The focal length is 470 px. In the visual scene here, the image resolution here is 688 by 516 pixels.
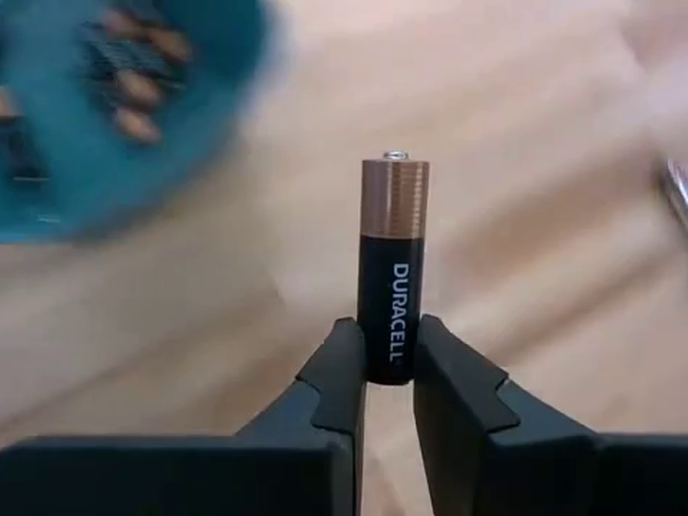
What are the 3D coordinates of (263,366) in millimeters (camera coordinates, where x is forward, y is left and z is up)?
(239, 42, -56)

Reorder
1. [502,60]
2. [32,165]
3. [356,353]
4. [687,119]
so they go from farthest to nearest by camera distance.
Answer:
[687,119] → [502,60] → [32,165] → [356,353]

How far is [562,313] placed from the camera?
0.280 meters

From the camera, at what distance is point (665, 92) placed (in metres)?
0.326

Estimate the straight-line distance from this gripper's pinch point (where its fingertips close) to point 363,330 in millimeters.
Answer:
13

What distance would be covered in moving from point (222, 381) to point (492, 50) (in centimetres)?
26.1

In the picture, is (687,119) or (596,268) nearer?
(596,268)

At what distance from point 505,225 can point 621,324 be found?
0.098 meters

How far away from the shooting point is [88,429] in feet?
0.714

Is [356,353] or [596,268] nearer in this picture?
[356,353]

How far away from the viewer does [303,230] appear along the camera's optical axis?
25.5 cm

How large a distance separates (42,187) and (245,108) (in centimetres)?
11.0

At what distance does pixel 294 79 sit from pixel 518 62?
149mm

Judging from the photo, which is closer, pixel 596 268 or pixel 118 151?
pixel 118 151

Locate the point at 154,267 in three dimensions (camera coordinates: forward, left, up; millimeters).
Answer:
(236, 96, -5)

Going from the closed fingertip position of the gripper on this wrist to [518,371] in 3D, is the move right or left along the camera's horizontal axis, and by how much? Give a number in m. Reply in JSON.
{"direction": "right", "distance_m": 0.090}

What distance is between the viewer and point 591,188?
0.299 metres

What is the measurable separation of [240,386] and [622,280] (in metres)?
0.243

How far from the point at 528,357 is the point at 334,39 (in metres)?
0.221

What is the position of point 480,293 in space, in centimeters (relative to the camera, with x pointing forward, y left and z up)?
(27.1, -8.0, -2.1)

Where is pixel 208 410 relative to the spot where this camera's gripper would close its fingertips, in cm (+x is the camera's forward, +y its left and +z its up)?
(12.1, 7.9, -5.6)

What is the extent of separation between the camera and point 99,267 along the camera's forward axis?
23.0 cm

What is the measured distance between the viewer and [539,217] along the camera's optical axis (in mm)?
287

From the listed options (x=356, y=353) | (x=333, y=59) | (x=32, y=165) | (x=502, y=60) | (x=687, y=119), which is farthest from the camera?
(x=687, y=119)

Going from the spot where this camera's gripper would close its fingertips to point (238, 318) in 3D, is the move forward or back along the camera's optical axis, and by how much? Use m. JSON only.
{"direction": "forward", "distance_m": 0.131}

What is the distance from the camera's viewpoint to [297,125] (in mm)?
264

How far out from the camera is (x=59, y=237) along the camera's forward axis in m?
0.228
